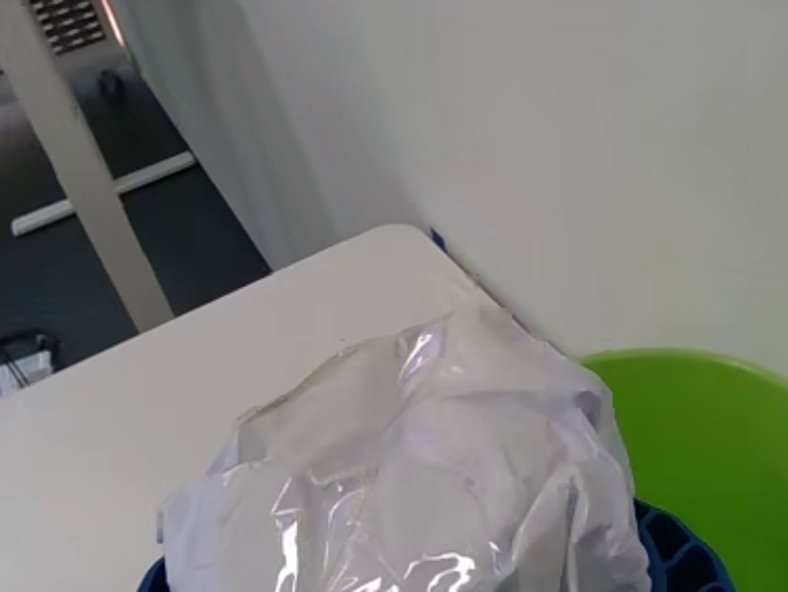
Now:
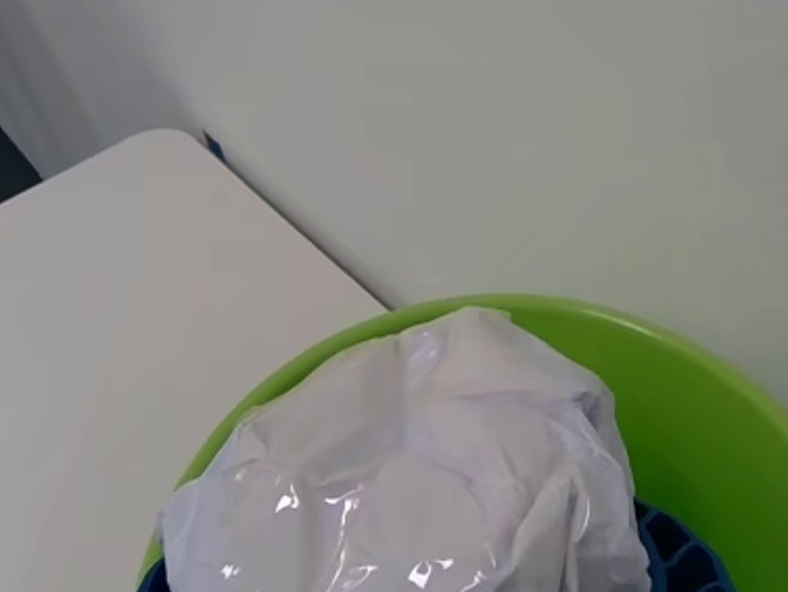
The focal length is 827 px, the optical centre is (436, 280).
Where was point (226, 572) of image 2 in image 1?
moved
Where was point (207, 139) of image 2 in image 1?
[433, 233]
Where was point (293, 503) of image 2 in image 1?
moved
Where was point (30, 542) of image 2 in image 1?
hidden
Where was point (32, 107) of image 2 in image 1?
[272, 205]
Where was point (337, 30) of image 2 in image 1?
[554, 153]
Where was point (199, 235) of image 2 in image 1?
[427, 309]
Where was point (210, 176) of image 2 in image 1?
[436, 263]
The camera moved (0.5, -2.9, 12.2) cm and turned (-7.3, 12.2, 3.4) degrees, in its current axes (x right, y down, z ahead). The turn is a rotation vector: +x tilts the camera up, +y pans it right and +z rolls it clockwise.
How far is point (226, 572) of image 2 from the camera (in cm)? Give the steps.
Same point in image 1: it moved, so can't triangulate
Estimated depth ≈ 9.9 cm
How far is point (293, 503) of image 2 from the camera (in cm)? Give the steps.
Same point in image 1: it moved, so can't triangulate
Estimated depth ≈ 10.1 cm
